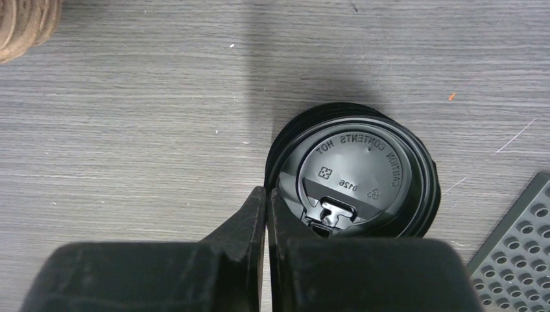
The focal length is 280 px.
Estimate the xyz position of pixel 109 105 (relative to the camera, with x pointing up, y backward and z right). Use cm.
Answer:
(3.7, -19.1, -11.2)

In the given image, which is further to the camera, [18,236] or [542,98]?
[18,236]

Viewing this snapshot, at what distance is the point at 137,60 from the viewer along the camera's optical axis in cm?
17.6

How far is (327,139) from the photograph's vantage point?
5.53 inches

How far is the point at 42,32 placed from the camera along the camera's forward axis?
12.8 cm

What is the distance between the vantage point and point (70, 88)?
0.615 ft

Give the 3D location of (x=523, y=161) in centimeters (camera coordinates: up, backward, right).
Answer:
(-0.1, -19.0, 17.2)

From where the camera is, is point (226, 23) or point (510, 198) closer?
point (226, 23)

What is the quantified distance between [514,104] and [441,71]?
5.3 centimetres

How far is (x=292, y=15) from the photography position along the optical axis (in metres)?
0.158

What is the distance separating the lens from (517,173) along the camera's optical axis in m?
0.194

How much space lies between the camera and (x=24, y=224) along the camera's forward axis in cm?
25.2

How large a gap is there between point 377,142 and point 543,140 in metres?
0.131

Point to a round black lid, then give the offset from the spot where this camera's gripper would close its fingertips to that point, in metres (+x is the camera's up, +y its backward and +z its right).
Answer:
(357, 169), offset (0.013, 0.004, 0.047)

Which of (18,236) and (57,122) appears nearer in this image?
(57,122)

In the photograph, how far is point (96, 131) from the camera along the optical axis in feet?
0.662

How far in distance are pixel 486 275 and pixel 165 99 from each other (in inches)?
11.21

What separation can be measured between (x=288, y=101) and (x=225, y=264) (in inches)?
5.97
